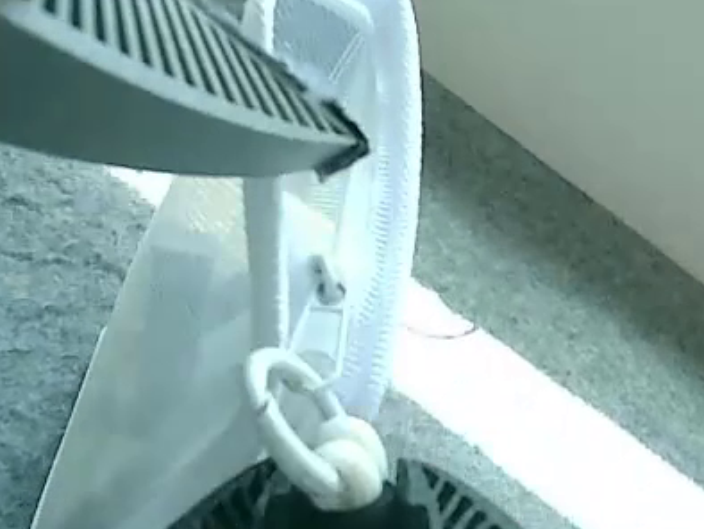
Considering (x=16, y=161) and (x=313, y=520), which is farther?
(x=16, y=161)

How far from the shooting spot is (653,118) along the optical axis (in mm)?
525

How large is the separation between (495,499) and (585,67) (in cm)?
29.3

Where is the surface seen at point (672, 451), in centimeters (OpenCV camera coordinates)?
(18.9, 11.0, 45.9)

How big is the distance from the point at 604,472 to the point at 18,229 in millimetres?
315

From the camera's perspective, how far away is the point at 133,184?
40.2 cm

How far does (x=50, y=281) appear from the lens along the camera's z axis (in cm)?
35.1

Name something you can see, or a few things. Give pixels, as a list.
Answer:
- pouch (192, 376)

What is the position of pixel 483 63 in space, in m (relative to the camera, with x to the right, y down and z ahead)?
(0.090, -0.137, 0.556)

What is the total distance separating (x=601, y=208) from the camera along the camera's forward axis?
57.4cm

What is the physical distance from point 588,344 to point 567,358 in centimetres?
2.5

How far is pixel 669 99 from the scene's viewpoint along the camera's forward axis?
1.680 ft

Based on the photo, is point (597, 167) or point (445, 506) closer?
point (445, 506)

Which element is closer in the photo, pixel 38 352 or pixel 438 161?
pixel 38 352

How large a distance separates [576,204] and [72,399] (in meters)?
0.371

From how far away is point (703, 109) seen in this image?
507 mm

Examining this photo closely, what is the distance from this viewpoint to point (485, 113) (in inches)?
22.71

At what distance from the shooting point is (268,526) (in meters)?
0.110
